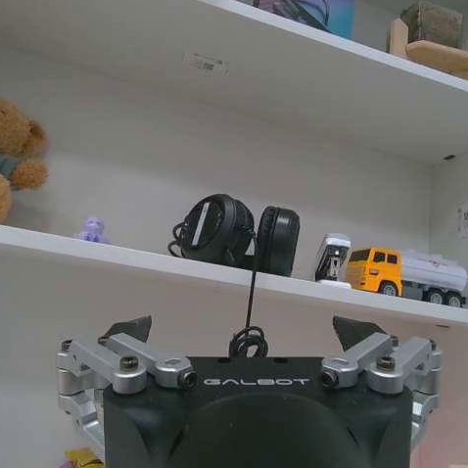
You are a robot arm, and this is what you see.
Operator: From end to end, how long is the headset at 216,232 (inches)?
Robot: 5.8 in
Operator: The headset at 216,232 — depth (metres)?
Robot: 0.464 m
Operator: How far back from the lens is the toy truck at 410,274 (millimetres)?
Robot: 619 mm
